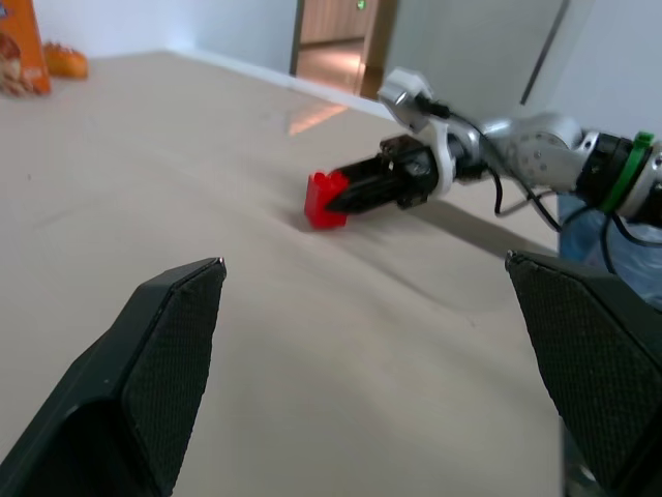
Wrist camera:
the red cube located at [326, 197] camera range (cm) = 34.7
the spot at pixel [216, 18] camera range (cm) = 90.0
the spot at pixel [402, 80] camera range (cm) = 33.7
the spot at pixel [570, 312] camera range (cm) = 7.7
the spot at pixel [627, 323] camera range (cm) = 6.4
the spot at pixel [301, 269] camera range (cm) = 31.6
